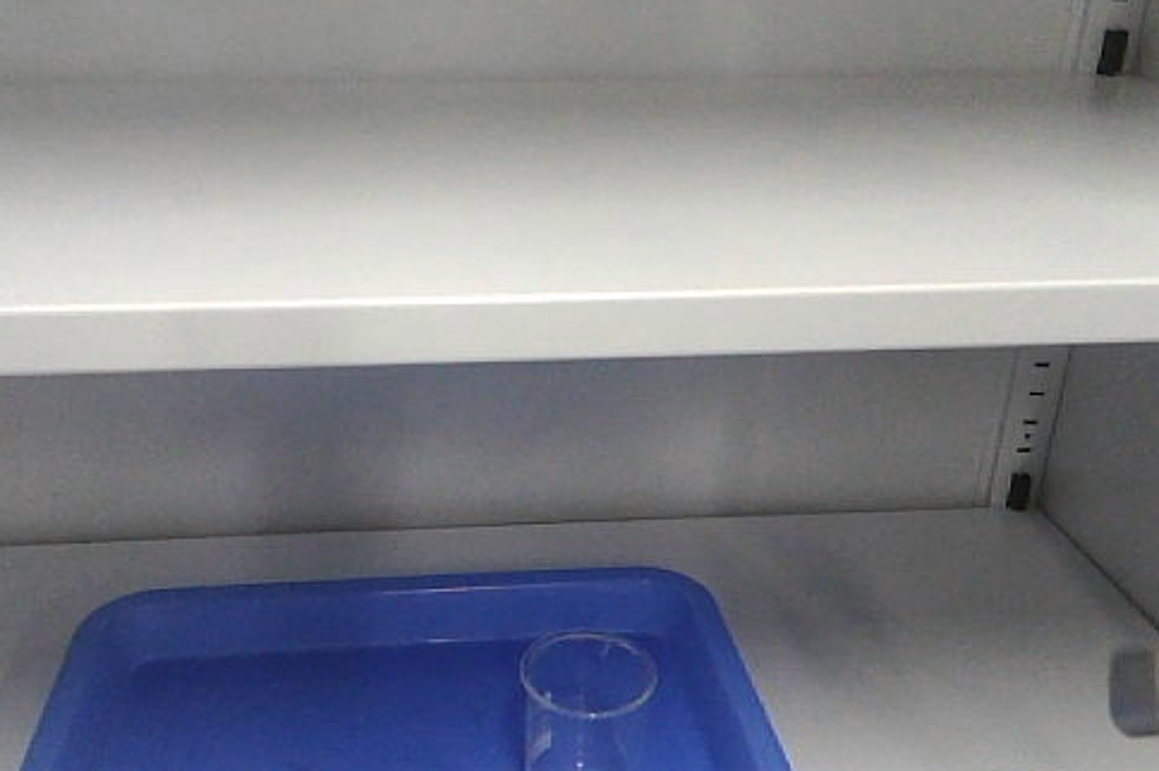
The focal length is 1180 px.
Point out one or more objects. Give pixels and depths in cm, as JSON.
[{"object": "black lower shelf clip", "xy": [1021, 482], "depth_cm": 78.2}, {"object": "black shelf support clip", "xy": [1117, 44], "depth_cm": 66.0}]
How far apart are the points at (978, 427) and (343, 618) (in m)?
0.434
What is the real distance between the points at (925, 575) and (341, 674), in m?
0.356
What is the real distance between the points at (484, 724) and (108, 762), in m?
0.178
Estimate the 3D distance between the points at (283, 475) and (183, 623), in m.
0.147
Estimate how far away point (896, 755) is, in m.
0.571
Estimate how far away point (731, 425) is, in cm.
75.4
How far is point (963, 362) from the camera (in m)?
0.755
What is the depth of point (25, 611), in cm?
67.4
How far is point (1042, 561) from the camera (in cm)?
72.9
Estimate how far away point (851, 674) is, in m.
0.626
